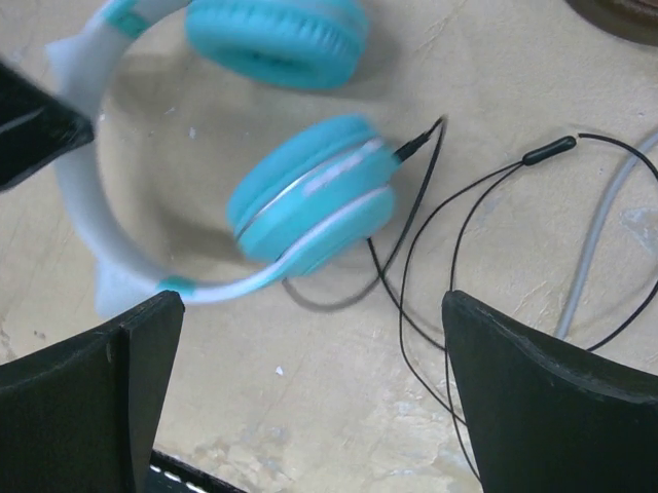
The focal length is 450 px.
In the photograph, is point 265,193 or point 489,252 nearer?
point 265,193

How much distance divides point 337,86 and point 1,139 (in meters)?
0.171

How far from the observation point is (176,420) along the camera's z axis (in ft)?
1.040

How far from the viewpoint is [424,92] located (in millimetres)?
251

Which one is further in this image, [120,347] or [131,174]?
[131,174]

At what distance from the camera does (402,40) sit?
0.251m

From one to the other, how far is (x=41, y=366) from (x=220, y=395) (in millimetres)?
239

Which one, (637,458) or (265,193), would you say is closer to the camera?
(637,458)

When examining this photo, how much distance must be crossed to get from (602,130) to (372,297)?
0.495 feet

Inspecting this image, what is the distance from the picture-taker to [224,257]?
0.959 feet

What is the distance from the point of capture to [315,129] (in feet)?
0.652

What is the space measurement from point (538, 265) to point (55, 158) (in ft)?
0.850

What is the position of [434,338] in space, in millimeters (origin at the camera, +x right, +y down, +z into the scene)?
(62, 55, 266)

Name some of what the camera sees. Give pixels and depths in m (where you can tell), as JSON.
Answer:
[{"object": "small inline capsule", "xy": [550, 150], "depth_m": 0.234}, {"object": "thin black cable", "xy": [459, 237]}]

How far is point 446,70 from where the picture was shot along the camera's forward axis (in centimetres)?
24.7

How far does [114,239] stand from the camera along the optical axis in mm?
257

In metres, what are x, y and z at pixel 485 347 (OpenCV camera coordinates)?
(0.039, 0.026, 0.113)

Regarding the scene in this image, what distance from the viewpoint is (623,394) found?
65mm
